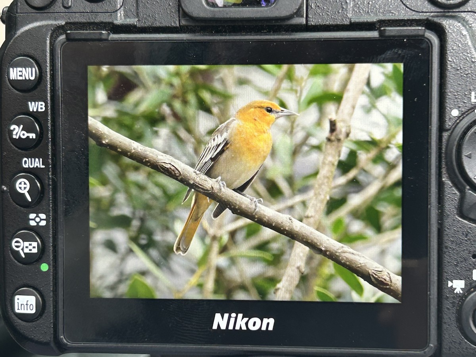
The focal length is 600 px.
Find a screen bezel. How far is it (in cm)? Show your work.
Position in the image: (290, 313)
Endpoints: (59, 213), (428, 204)
Size in pixels = √((428 − 59)² + (213 − 204)²) = 369 px
Actual size ≈ 7.6 cm
Depth = focal length × actual size ÷ size in pixels = 600 × 7.6 ÷ 369 = 12.4 cm
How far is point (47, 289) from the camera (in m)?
0.13
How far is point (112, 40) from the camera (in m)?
0.12
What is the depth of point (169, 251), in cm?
12.5
